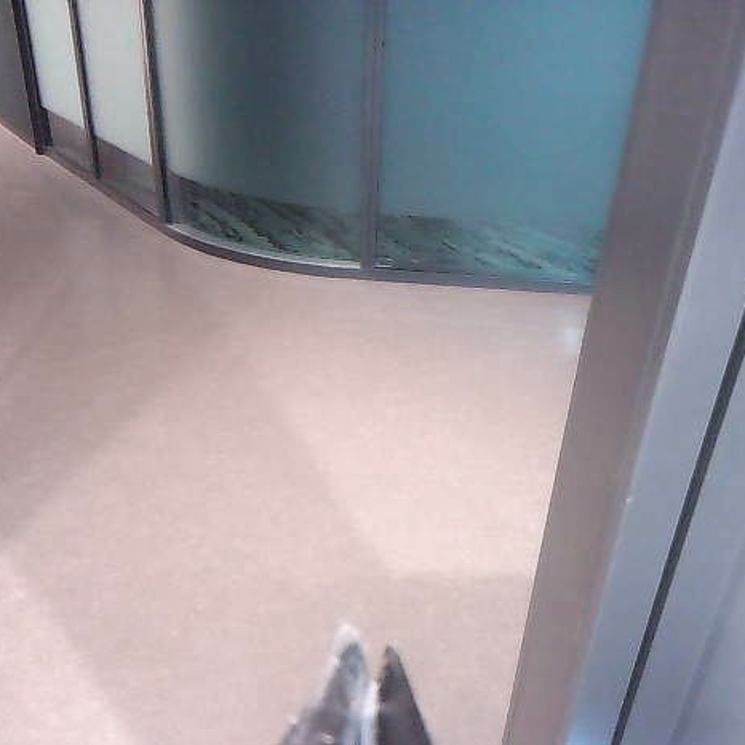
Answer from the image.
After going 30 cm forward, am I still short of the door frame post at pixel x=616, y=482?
No
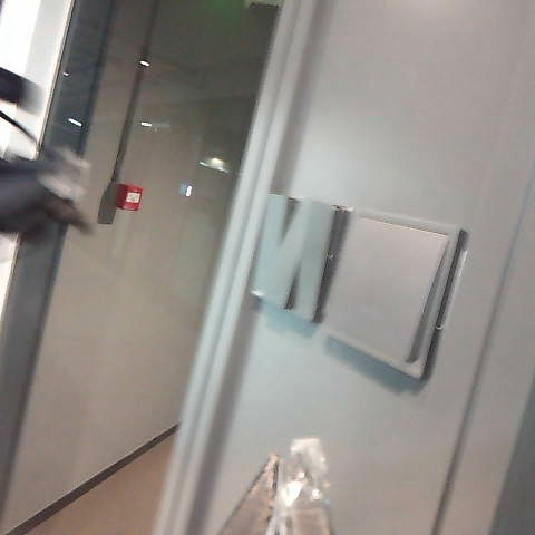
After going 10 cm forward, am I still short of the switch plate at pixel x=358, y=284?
Yes
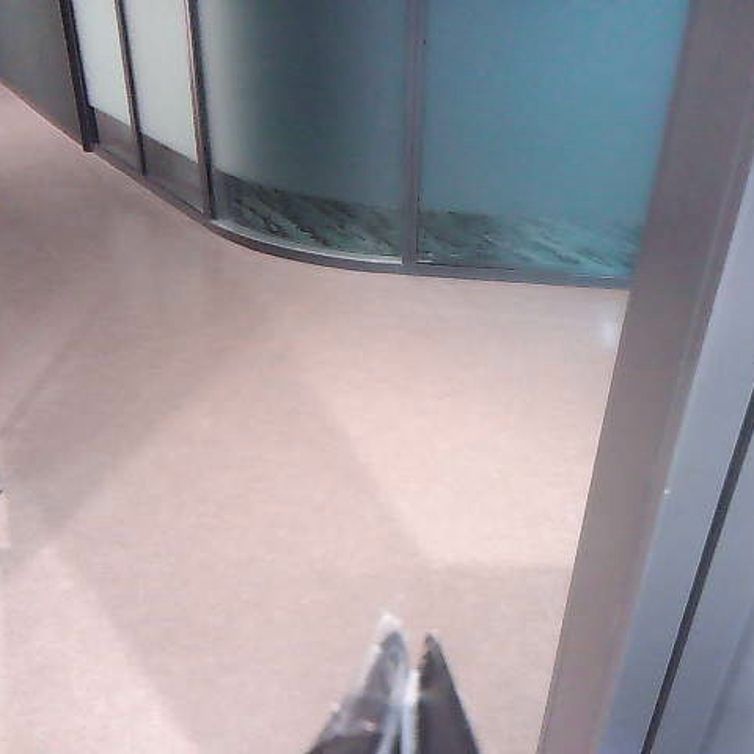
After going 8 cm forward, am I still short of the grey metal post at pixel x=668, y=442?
Yes
